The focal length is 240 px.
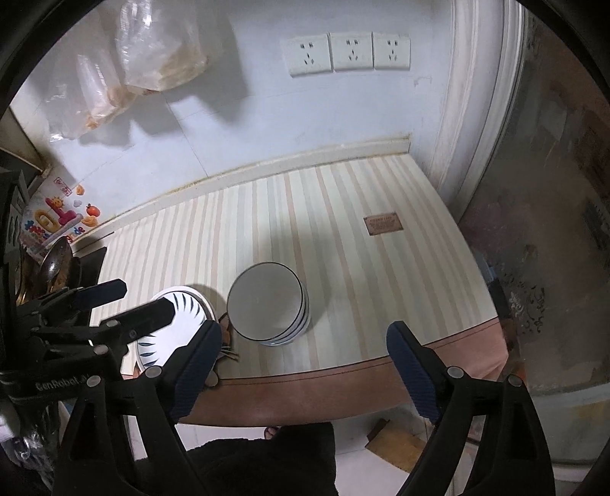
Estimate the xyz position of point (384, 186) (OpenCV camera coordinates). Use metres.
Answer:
(0.184, -0.170, 0.509)

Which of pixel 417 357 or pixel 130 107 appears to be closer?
pixel 417 357

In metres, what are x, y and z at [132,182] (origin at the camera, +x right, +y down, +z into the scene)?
(-0.476, -0.212, 0.500)

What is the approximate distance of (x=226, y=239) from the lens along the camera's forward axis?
19.54 inches

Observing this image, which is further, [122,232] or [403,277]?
[122,232]

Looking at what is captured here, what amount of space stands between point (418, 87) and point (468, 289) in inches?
18.20

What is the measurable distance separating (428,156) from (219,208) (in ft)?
1.82

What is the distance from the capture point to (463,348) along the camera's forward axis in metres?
0.31

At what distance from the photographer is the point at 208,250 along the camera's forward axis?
0.49 meters

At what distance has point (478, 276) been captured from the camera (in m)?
0.37

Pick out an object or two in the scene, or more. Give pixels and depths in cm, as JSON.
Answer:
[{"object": "brown label", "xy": [383, 223], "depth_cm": 45.6}]

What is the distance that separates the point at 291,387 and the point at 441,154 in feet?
1.90

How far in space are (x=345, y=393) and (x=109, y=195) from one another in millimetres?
778

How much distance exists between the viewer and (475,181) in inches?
16.32

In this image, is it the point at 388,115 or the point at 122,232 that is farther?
the point at 122,232

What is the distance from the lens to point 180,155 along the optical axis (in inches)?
18.86

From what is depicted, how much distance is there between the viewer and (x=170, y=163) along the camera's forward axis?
1.610ft

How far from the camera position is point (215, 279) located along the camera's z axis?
44.9 cm
